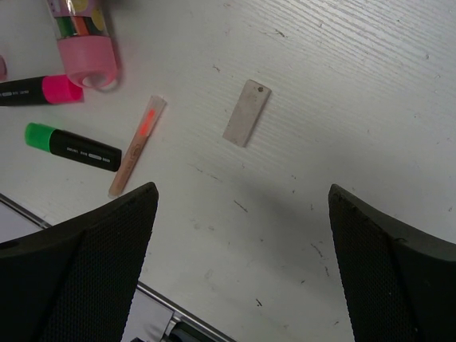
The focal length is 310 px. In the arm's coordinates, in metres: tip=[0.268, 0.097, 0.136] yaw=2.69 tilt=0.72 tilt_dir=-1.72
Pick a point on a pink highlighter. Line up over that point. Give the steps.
Pink highlighter: at (36, 92)
Spot straight below the gripper: (285, 146)
Error right in the picture ≈ -0.245 m
Error up in the picture ≈ 0.045 m
Picture right, in the arm's axes = (cos(yaw), sin(yaw)) = (cos(2.69), sin(2.69)) = (-0.900, 0.436)
Picture up, in the arm's axes = (-sin(yaw), cos(yaw)) = (-0.436, -0.900)
Move = error right × picture right + error up × picture up = -0.245 × (-0.900, 0.436) + 0.045 × (-0.436, -0.900) = (0.201, -0.147) m
Goal = tip + move = (0.268, 0.097) + (0.201, -0.147) = (0.469, -0.050) m
Length of the move = √(0.201² + (-0.147)²) = 0.249 m
Already lined up (within 0.02 m)? 0.249 ≥ 0.02, so no
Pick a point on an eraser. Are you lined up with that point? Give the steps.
Eraser: at (245, 113)
Spot straight below the gripper: (285, 146)
Error right in the picture ≈ -0.031 m
Error up in the picture ≈ 0.028 m
Picture right, in the arm's axes = (cos(yaw), sin(yaw)) = (cos(2.69), sin(2.69)) = (-0.900, 0.436)
Picture up, in the arm's axes = (-sin(yaw), cos(yaw)) = (-0.436, -0.900)
Move = error right × picture right + error up × picture up = -0.031 × (-0.900, 0.436) + 0.028 × (-0.436, -0.900) = (0.016, -0.039) m
Goal = tip + move = (0.268, 0.097) + (0.016, -0.039) = (0.284, 0.058) m
Length of the move = √(0.016² + (-0.039)²) = 0.042 m
Lined up (within 0.02 m)? 0.042 ≥ 0.02, so no
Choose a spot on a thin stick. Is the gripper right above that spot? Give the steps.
Thin stick: at (137, 145)
Spot straight below the gripper: (285, 146)
Error right in the picture ≈ -0.141 m
Error up in the picture ≈ -0.005 m
Picture right, in the arm's axes = (cos(yaw), sin(yaw)) = (cos(2.69), sin(2.69)) = (-0.900, 0.436)
Picture up, in the arm's axes = (-sin(yaw), cos(yaw)) = (-0.436, -0.900)
Move = error right × picture right + error up × picture up = -0.141 × (-0.900, 0.436) + (-0.005) × (-0.436, -0.900) = (0.129, -0.057) m
Goal = tip + move = (0.268, 0.097) + (0.129, -0.057) = (0.397, 0.040) m
Length of the move = √(0.129² + (-0.057)²) = 0.141 m
Lined up (within 0.02 m)? 0.141 ≥ 0.02, so no
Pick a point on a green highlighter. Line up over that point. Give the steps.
Green highlighter: at (74, 148)
Spot straight below the gripper: (285, 146)
Error right in the picture ≈ -0.210 m
Error up in the picture ≈ -0.010 m
Picture right, in the arm's axes = (cos(yaw), sin(yaw)) = (cos(2.69), sin(2.69)) = (-0.900, 0.436)
Picture up, in the arm's axes = (-sin(yaw), cos(yaw)) = (-0.436, -0.900)
Move = error right × picture right + error up × picture up = -0.210 × (-0.900, 0.436) + (-0.010) × (-0.436, -0.900) = (0.193, -0.083) m
Goal = tip + move = (0.268, 0.097) + (0.193, -0.083) = (0.461, 0.014) m
Length of the move = √(0.193² + (-0.083)²) = 0.210 m
Already lined up (within 0.02 m)? 0.210 ≥ 0.02, so no
